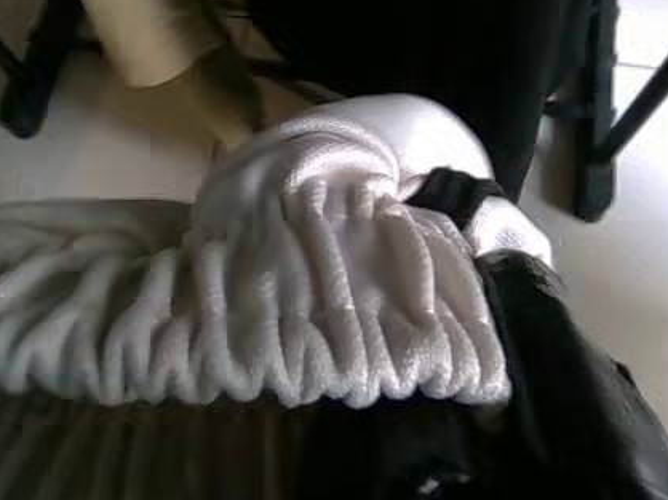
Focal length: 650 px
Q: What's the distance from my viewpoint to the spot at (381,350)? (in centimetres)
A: 5.9 cm
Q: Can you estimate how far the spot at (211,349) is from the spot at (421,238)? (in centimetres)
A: 2.5 cm
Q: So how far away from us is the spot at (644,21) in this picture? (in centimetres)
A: 82.1 cm
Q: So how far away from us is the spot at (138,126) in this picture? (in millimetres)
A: 830 mm
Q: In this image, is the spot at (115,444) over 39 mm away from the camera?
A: Yes
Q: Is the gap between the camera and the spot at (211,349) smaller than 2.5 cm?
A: No
